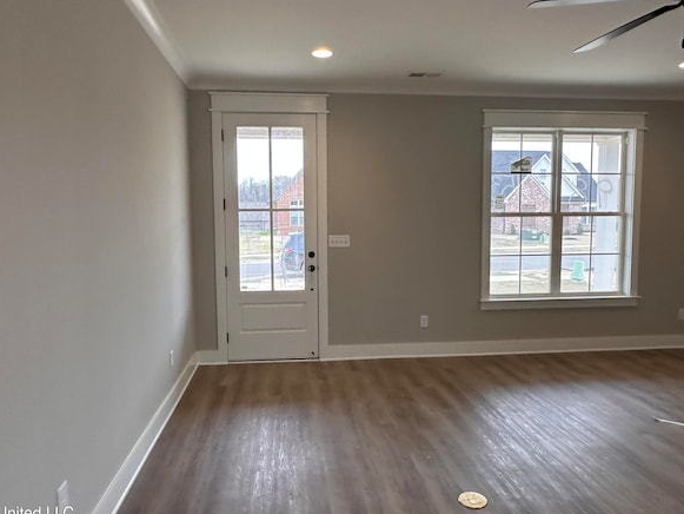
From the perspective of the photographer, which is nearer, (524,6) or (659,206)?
(524,6)

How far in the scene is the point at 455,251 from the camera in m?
4.65

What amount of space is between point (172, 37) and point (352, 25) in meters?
1.21

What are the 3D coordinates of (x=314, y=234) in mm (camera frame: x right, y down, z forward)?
(-261, -221, 4449)

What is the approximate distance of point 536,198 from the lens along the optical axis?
476cm

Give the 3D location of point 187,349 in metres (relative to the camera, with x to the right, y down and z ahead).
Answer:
(-1.34, 0.80, 4.02)

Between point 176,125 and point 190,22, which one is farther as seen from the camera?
point 176,125

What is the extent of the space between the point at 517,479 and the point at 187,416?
7.05 ft

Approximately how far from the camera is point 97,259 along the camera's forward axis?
2012 millimetres

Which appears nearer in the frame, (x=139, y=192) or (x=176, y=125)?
(x=139, y=192)

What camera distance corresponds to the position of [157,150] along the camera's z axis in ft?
10.0

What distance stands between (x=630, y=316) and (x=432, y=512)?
381 centimetres

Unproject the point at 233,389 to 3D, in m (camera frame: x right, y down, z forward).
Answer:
(-0.88, 1.08, 3.76)

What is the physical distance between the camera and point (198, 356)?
14.4 ft

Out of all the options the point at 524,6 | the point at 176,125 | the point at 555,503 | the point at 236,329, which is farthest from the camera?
the point at 236,329

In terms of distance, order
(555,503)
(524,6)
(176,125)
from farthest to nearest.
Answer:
1. (176,125)
2. (524,6)
3. (555,503)

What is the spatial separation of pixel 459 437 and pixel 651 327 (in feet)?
10.7

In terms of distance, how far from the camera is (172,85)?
3.52 meters

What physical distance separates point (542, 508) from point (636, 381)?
232 centimetres

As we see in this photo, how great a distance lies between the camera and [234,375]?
13.5 feet

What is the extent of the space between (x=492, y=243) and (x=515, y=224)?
0.99 ft

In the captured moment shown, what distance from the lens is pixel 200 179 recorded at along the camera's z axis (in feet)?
14.1

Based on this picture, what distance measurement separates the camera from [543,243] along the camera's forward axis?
4.81 meters
